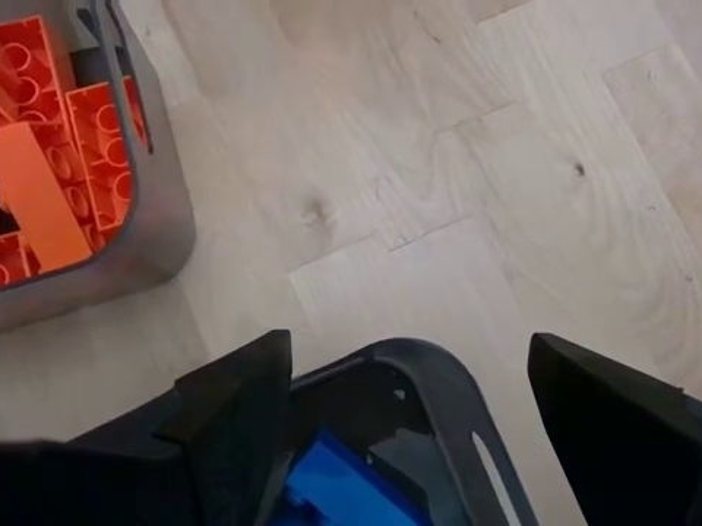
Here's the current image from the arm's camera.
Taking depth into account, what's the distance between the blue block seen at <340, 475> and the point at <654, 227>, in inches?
7.4 inches.
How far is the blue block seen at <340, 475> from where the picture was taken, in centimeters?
17.6 centimeters.
